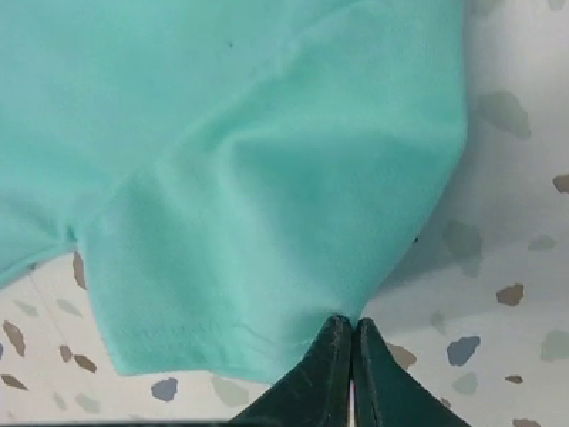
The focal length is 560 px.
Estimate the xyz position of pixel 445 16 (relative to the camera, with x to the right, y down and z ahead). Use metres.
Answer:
(0.048, -0.058, 0.165)

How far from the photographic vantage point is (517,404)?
195 mm

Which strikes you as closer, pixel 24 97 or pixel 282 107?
pixel 282 107

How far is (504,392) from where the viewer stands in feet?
0.64

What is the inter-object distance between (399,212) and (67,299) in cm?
18.1

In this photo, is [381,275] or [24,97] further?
[24,97]

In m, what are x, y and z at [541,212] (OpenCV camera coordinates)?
(0.083, -0.001, 0.173)

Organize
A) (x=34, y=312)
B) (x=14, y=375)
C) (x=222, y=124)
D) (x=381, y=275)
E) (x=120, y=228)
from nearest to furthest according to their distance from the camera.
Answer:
(x=381, y=275) → (x=222, y=124) → (x=120, y=228) → (x=34, y=312) → (x=14, y=375)

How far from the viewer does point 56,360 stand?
0.30 meters

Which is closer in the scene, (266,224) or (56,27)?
(266,224)

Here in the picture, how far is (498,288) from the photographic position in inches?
7.34

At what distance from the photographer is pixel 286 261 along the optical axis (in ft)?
0.62

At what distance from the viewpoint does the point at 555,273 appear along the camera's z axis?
0.18 metres

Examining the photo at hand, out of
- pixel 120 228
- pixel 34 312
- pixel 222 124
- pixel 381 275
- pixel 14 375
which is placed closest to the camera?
pixel 381 275

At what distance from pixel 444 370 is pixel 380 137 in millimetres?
93

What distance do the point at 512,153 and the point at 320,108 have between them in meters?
0.06

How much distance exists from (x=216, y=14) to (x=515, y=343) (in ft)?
0.51

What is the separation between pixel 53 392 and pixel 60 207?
0.11 metres

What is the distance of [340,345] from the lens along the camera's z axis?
0.12 meters

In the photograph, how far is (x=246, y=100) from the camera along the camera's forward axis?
203mm

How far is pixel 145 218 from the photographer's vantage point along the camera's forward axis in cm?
23.0

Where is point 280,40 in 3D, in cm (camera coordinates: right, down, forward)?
(-0.1, -5.7, 19.2)

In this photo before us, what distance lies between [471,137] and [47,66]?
0.17 meters
